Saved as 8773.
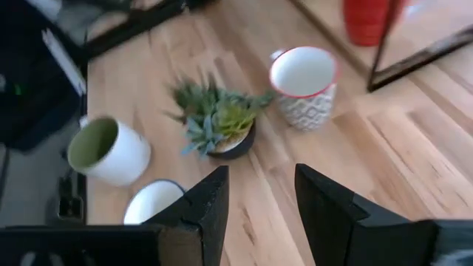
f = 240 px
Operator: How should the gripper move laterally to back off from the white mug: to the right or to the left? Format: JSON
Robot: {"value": "right"}
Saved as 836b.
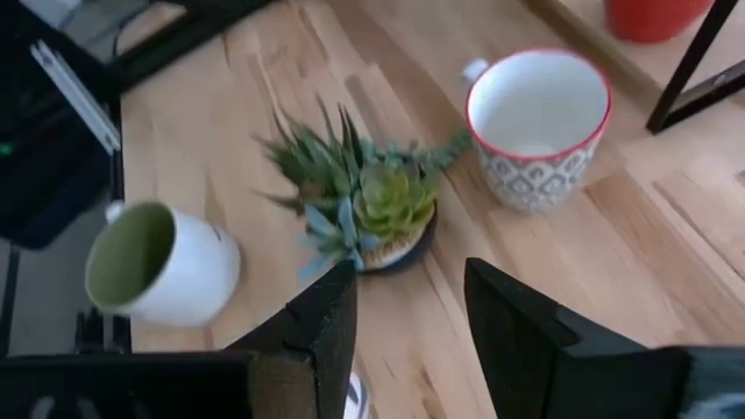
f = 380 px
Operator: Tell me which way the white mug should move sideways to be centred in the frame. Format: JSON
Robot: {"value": "right"}
